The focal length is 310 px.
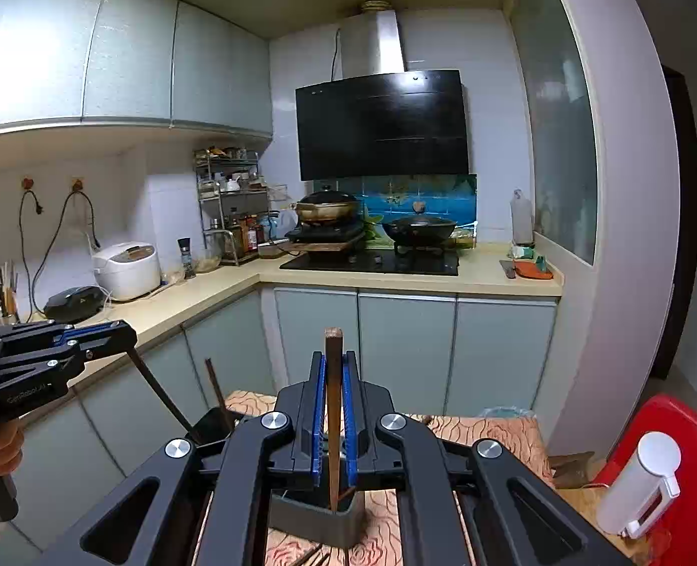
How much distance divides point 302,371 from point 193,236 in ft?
2.773

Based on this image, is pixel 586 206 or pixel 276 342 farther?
pixel 276 342

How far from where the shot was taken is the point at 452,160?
1297 millimetres

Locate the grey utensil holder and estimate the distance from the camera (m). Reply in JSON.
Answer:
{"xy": [331, 524], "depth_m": 0.268}

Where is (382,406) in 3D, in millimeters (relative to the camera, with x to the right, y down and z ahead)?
(11, 37, 87)

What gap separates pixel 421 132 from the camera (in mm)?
1296

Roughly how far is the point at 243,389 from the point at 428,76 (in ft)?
5.423

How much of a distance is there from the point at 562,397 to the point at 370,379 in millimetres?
775

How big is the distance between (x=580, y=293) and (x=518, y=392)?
0.516m

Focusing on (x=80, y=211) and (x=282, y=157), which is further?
(x=282, y=157)

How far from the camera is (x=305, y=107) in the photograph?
1.419m

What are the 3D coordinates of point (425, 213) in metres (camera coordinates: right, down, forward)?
(0.392, -0.351, 1.506)

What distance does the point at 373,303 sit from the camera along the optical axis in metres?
1.144

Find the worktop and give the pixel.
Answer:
(487, 434)

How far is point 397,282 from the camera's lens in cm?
109.0

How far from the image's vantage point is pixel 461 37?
1140 mm

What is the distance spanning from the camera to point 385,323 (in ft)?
3.780

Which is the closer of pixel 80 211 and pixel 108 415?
pixel 108 415

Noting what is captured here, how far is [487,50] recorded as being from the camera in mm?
1127
